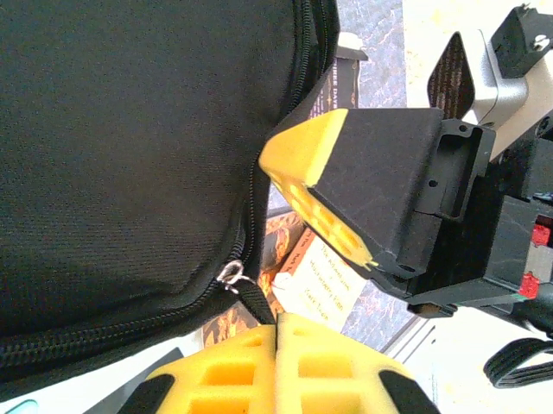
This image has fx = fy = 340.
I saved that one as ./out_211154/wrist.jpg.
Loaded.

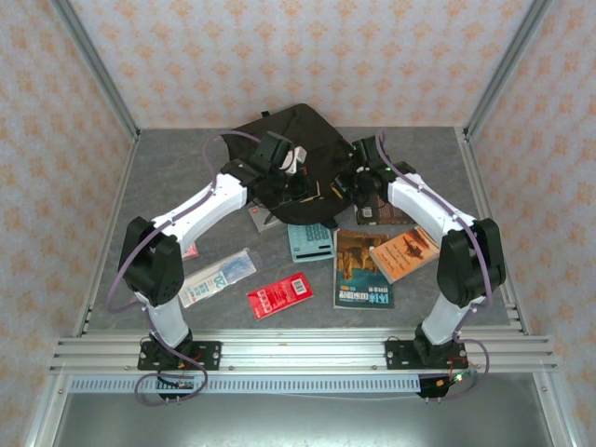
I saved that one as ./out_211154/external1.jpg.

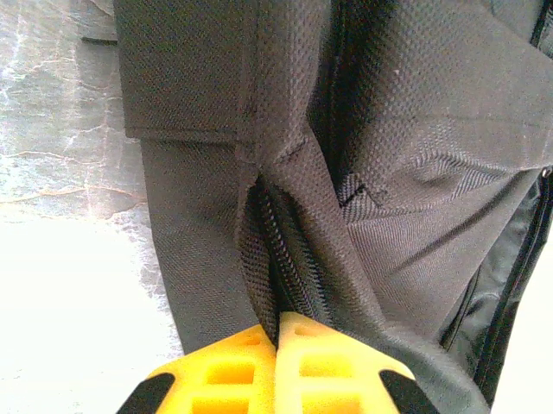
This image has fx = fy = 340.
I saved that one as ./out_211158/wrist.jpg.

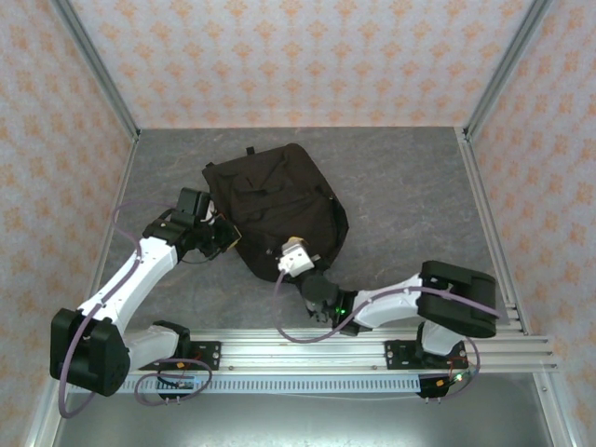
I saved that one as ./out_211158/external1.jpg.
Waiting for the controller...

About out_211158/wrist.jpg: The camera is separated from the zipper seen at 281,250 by 0.087 meters.
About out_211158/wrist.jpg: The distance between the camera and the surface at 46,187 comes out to 0.155 meters.
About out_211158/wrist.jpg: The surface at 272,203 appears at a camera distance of 0.082 meters.
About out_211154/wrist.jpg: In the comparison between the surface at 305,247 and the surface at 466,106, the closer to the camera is the surface at 466,106.
